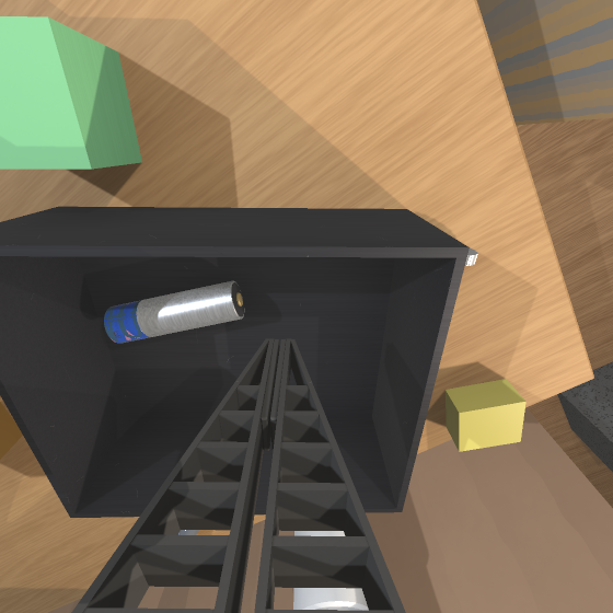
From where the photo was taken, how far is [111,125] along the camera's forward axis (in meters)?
0.126

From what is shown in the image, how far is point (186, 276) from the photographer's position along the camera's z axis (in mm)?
175

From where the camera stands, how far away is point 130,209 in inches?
6.07

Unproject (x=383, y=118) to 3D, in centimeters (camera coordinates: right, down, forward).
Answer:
(3.5, -8.6, 14.5)

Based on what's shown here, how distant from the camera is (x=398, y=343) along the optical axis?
166 mm

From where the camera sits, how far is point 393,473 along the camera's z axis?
17.6cm

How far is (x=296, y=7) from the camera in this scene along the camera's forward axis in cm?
12.6

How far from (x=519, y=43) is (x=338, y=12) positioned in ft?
2.259

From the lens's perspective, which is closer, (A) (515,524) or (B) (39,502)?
(B) (39,502)

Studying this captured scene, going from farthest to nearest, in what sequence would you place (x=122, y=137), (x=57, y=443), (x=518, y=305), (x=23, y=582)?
(x=23, y=582)
(x=518, y=305)
(x=57, y=443)
(x=122, y=137)

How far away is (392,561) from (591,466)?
195.5 cm

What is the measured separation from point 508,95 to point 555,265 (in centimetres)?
72.3

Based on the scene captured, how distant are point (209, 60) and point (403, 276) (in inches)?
5.06

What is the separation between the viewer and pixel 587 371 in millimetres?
217

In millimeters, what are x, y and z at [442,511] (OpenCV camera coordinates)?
(224, 338, 522)

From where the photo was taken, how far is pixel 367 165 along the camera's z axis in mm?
154

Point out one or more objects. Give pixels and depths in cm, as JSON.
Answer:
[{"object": "cube", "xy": [61, 100], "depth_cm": 10.4}, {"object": "battery", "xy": [174, 312], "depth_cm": 16.2}, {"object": "block", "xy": [484, 415], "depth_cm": 20.4}, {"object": "bin", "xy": [173, 383], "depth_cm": 20.9}]
